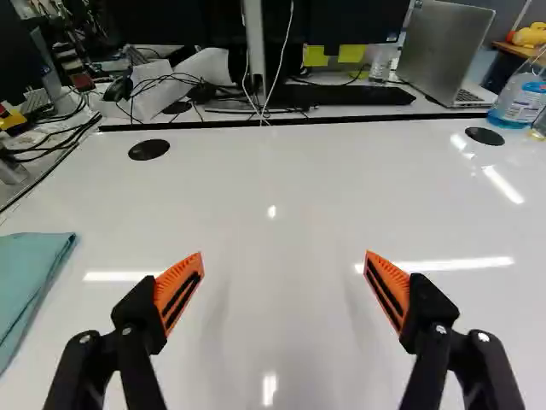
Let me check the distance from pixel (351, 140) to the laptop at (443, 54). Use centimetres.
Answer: approx 42.0 centimetres
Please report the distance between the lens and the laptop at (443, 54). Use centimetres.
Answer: 57.1 centimetres from the camera.
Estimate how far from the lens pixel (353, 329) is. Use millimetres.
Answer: Roughly 228 millimetres.
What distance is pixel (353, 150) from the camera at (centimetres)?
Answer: Close to 46.6 centimetres.
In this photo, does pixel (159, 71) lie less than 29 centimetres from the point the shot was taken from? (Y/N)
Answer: N
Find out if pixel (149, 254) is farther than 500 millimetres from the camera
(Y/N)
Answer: N
